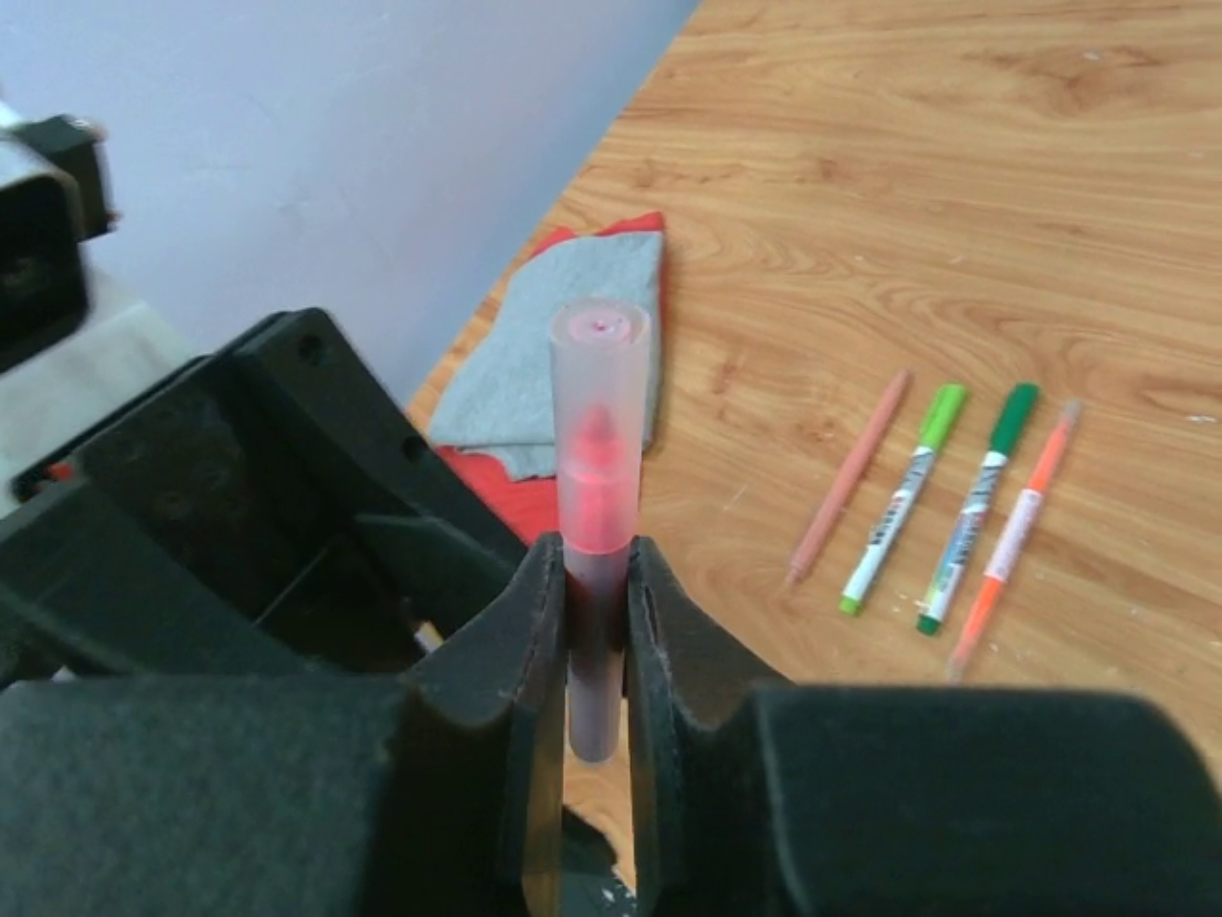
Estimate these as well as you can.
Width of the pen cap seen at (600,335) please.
Approximately 0.012 m

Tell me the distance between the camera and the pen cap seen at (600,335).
Approximately 0.092 m

